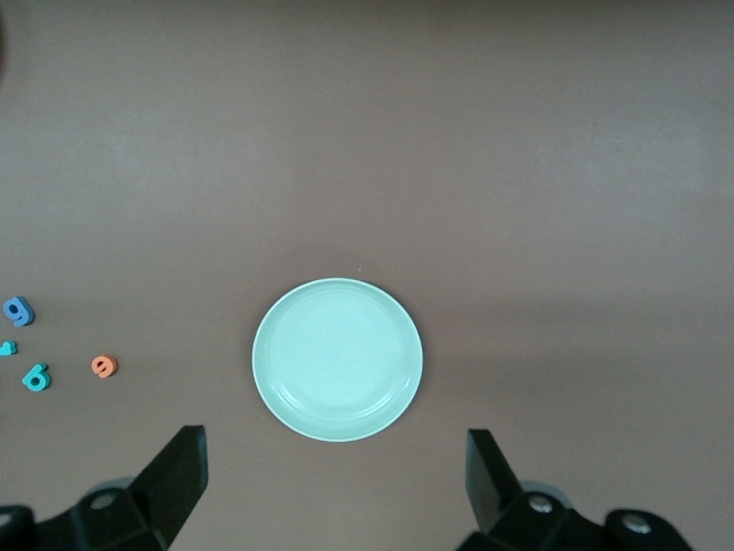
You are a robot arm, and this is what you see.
Range to the blue plate seen at column 337, row 355?
Answer:
It's roughly 53.7 cm from the lens.
Do you know how wide the blue plate seen at column 337, row 355 is?
Answer:
Best guess: 19.8 cm.
